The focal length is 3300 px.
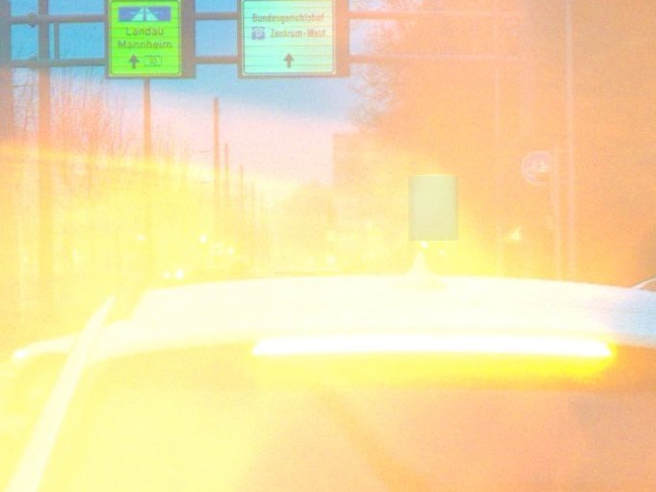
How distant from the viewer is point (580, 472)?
16.0 feet

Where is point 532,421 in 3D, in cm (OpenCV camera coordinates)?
(30, 26, 489)

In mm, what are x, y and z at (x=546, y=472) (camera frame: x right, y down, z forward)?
(327, 337, 4938)

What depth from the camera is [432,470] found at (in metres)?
4.91

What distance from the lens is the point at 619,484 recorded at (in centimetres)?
488

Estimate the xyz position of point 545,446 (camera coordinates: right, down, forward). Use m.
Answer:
(0.33, 0.30, 4.92)

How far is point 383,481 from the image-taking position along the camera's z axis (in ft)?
16.1

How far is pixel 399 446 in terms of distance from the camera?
4900mm

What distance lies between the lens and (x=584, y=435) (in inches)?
193

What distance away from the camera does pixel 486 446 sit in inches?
193

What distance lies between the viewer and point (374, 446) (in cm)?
490

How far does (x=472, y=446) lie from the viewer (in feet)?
16.1
